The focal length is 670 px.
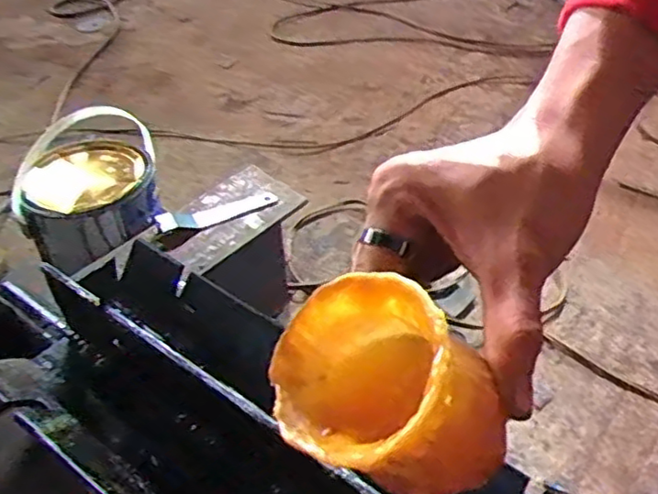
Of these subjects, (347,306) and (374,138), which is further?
(374,138)

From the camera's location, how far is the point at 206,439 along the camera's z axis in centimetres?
45.4

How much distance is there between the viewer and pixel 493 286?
0.24 meters

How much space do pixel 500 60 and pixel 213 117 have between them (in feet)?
2.21

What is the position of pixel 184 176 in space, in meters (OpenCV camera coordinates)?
(-0.240, -0.117, 1.113)

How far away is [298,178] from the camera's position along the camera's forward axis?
1147 millimetres

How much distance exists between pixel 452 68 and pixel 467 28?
33.2 centimetres

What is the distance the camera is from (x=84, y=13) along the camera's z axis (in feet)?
5.28

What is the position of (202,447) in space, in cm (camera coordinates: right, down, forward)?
(-8.4, 13.4, 44.8)

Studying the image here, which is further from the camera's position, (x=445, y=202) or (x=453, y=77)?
(x=453, y=77)

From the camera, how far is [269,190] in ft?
2.52

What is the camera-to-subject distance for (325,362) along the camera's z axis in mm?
230

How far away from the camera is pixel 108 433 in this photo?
44.7cm

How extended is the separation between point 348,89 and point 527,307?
119.3 cm

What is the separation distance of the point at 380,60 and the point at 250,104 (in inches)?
13.48

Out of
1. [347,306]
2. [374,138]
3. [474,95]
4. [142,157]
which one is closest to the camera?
[347,306]

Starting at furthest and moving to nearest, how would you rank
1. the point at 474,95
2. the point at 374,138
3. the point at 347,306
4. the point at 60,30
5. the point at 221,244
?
the point at 60,30
the point at 474,95
the point at 374,138
the point at 221,244
the point at 347,306

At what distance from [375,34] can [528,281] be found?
1.51 metres

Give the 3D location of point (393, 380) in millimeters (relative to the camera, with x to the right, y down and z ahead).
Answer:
(24, 50, 249)

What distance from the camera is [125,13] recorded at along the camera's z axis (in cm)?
163.6

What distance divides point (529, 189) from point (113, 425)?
1.093ft

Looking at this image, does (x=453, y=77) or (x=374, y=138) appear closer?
(x=374, y=138)

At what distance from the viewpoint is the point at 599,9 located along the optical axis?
27.7cm
